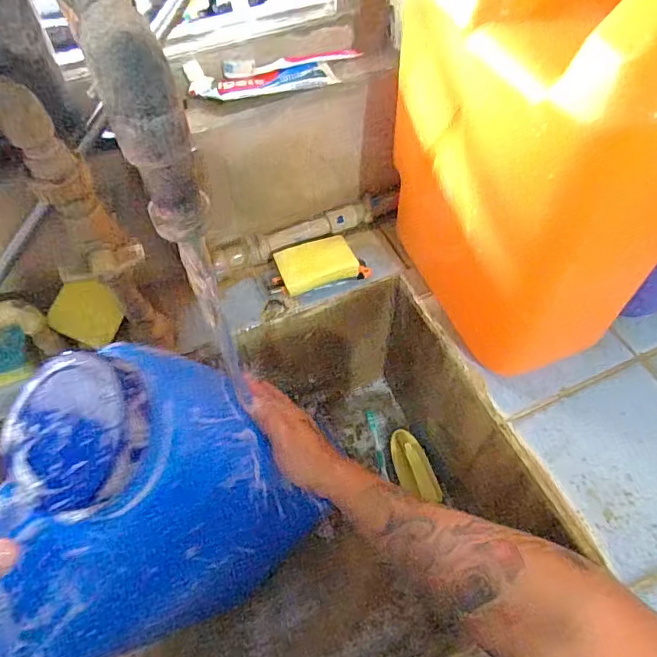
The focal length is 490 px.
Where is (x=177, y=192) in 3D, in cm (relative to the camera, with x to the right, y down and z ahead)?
(-7.4, -6.7, 24.8)

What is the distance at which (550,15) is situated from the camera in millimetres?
388

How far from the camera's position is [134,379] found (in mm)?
370

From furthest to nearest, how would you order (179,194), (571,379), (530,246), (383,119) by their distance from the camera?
(383,119), (571,379), (530,246), (179,194)

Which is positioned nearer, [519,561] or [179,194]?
[179,194]

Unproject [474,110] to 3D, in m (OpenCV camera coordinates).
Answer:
(0.127, -0.188, 0.432)

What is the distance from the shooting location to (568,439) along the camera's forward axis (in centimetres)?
56.5

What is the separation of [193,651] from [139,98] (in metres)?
0.749

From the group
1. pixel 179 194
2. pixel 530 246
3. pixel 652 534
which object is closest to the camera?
pixel 179 194

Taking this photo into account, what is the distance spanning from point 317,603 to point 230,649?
5.40 inches

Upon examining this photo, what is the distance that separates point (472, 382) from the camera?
24.06 inches

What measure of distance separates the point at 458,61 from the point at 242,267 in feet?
1.254

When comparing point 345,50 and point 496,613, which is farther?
point 345,50

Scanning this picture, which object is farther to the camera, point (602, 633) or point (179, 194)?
point (602, 633)

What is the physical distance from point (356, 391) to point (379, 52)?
559 millimetres

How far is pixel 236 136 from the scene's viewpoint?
23.62 inches

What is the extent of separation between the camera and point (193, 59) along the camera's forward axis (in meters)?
0.560

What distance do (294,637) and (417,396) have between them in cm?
40.6

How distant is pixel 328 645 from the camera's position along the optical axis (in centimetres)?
70.8

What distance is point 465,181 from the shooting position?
0.474 metres

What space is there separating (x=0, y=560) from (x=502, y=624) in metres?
0.347

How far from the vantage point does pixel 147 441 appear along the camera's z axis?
0.356 metres

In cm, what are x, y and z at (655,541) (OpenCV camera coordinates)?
(34.1, 22.1, 50.2)
